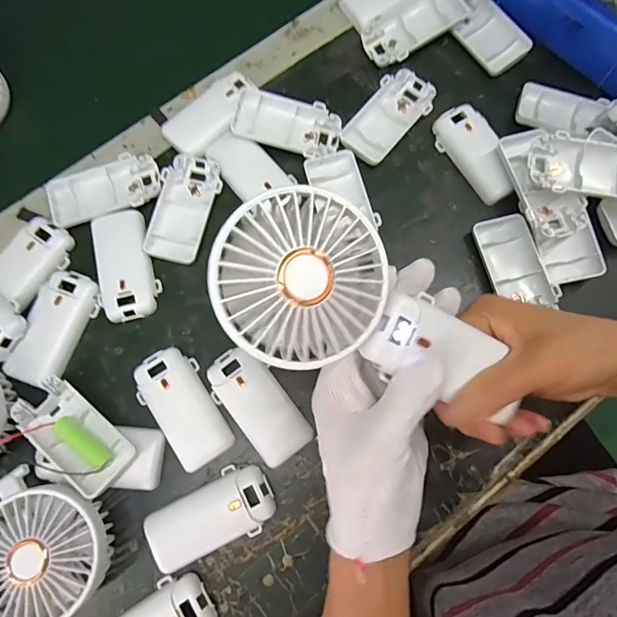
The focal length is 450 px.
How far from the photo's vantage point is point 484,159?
0.393m

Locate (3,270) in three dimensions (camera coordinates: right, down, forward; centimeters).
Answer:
(-25.2, -3.2, 37.3)

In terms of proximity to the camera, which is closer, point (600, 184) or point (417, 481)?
point (417, 481)

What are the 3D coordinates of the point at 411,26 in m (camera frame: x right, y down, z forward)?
(0.099, -0.271, 0.431)

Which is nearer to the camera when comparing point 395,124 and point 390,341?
point 390,341

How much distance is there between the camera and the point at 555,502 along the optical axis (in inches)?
15.32

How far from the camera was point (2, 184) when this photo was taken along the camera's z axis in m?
0.438

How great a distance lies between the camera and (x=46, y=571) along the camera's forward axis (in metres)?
0.293

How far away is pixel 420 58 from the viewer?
435 millimetres

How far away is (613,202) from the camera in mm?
380

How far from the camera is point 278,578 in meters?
0.330

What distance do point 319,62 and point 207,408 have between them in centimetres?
33.6

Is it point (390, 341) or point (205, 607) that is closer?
point (390, 341)

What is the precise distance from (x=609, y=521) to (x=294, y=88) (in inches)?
17.79

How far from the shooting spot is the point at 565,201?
0.376 meters

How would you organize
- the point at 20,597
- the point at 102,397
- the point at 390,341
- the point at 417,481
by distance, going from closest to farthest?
the point at 390,341 → the point at 417,481 → the point at 20,597 → the point at 102,397

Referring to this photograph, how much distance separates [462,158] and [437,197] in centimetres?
4.2

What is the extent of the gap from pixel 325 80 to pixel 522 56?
0.616 ft

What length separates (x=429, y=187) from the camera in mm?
403

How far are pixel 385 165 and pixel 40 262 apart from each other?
0.308 metres

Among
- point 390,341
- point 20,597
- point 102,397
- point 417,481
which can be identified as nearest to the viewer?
point 390,341

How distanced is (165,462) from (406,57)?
416 mm

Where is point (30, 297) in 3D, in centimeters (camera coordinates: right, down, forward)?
(-22.7, -0.9, 36.8)
